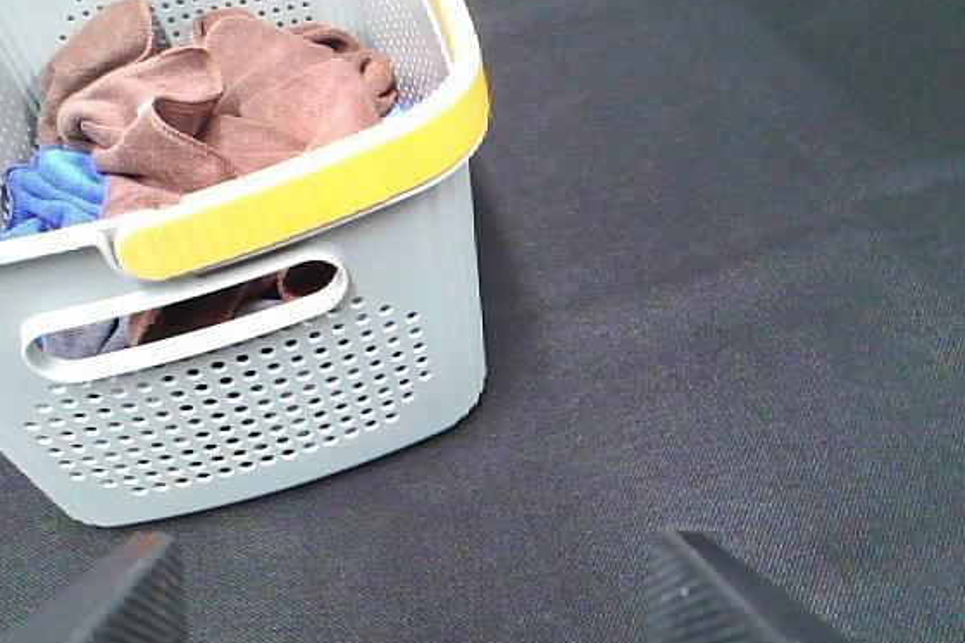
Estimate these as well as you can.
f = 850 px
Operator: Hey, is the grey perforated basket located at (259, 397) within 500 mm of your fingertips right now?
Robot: yes
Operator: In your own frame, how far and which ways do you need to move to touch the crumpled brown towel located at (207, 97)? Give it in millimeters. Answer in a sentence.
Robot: The arm brings its fingertips to the crumpled brown towel located at (207, 97) by translating the gripper 107 mm to the left, 45 mm up and 397 mm forward.
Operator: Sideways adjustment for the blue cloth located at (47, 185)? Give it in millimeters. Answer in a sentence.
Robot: The sideways correction needed to align the end effector with the blue cloth located at (47, 185) is 199 mm to the left.
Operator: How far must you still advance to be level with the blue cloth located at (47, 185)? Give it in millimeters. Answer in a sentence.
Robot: Ignoring sideways offset, the blue cloth located at (47, 185) is ahead of the fingertips along the gripper's axis by 390 mm.
